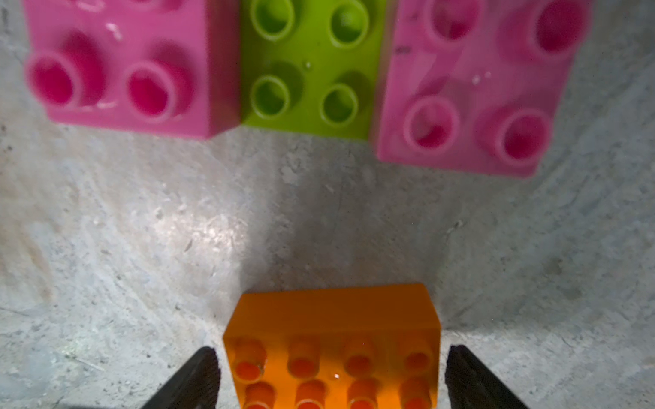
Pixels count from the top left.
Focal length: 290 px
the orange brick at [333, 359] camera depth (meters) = 0.088
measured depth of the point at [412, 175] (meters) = 0.089
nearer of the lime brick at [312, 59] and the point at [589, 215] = lime brick at [312, 59]
